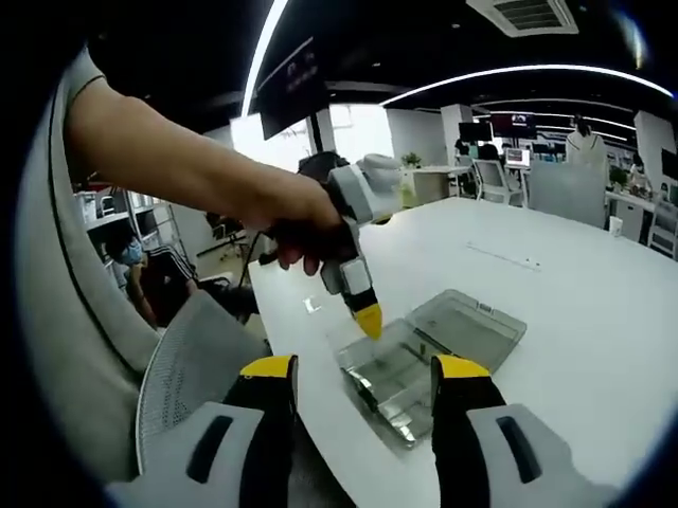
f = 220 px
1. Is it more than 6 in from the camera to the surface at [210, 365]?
yes
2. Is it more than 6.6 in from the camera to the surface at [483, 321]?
yes
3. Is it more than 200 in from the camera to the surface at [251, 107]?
no
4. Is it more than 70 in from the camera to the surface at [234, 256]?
yes
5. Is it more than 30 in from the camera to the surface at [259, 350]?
no
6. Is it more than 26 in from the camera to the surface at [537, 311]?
no
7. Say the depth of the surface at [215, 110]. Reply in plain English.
In this image, the depth of the surface at [215, 110] is roughly 106.0 in.
